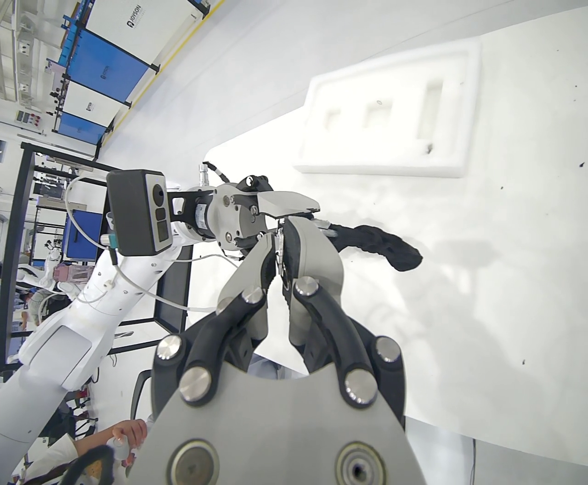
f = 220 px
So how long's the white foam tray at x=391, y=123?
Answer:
Around 31.6 centimeters, longest side.
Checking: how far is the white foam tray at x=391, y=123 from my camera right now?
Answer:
Roughly 36.4 centimeters from the viewpoint.
